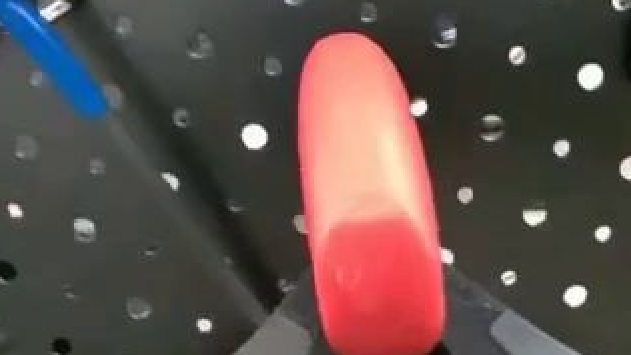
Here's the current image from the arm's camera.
[INFO] proximity winner the spot at (588, 82) vs the red-handled screwdriver at (370, 216): the red-handled screwdriver at (370, 216)
[INFO] more distant: the spot at (456, 260) or the spot at (394, 278): the spot at (456, 260)
[INFO] range to the spot at (602, 322): 17 centimetres
[INFO] distance from camera to the spot at (64, 258): 17 centimetres
[INFO] the spot at (588, 82) ↔ the red-handled screwdriver at (370, 216) distance: 11 centimetres
[INFO] the spot at (538, 298) z distance from camera: 17 centimetres
[INFO] distance from camera to the spot at (276, 42): 15 centimetres
